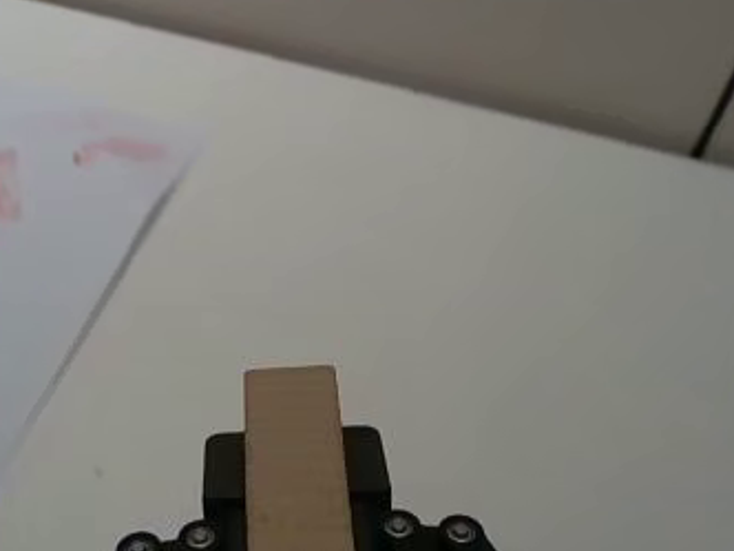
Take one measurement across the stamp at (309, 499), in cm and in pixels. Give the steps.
Physical size ≈ 1.7 cm
Opposite edges: (246, 502), (348, 498)
Apparent size = sqrt((348 - 246)^2 + (502 - 498)^2) = 102 px
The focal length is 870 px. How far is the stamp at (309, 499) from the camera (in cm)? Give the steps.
Distance from the camera = focal length * physical size / apparent size = 870 * 1.7 / 102 = 14.5 cm
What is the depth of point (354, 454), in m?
0.153
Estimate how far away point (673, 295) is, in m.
0.323
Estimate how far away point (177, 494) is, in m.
0.245
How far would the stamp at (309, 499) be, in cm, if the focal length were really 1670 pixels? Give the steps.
Distance from the camera = focal length * physical size / apparent size = 1670 * 1.7 / 102 = 27.8 cm
